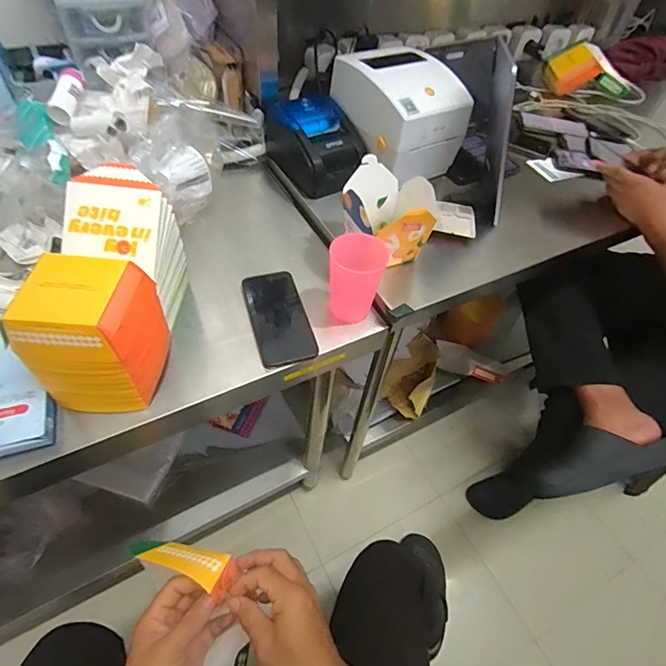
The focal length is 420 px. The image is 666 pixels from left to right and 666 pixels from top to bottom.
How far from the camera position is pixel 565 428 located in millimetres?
875

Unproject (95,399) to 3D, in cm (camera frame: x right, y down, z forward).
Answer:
(-27.1, 7.6, 47.8)

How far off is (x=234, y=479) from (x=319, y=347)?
2.240 ft

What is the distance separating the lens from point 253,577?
17.73 inches

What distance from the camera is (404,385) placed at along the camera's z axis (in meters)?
1.19

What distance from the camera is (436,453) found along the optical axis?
132.8 centimetres

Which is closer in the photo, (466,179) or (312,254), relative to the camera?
(312,254)

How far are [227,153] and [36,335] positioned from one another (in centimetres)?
54.1

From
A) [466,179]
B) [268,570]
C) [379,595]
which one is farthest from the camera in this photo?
[466,179]

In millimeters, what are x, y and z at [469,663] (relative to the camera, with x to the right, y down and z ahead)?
(330, 797, 1008)

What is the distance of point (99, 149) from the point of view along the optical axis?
605 millimetres

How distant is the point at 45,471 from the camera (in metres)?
0.46

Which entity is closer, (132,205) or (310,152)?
(132,205)

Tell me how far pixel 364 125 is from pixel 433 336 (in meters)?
0.73

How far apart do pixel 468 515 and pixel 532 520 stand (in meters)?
0.19

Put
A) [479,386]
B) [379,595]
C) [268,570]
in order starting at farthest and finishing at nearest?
[479,386]
[379,595]
[268,570]

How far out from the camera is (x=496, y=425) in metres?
1.33

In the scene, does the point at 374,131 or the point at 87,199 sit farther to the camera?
the point at 374,131

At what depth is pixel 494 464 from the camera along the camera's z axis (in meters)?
1.31

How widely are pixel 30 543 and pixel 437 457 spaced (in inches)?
41.89

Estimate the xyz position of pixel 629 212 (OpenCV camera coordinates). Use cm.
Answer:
(55.1, -22.5, 77.8)

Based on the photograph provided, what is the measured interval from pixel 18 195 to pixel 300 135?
43.9 centimetres

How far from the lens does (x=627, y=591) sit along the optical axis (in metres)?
1.13
